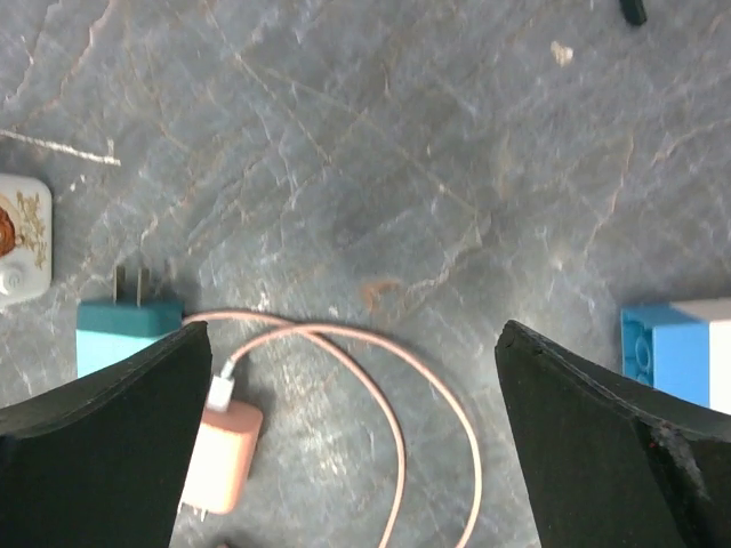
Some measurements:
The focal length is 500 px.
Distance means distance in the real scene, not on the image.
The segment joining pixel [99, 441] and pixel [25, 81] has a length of 9 inches.
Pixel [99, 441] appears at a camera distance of 3 inches.
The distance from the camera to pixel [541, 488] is 5 inches.
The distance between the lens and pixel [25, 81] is 9 inches.
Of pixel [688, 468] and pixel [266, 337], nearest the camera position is pixel [688, 468].
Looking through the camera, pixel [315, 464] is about 9 inches away.
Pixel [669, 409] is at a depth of 3 inches.
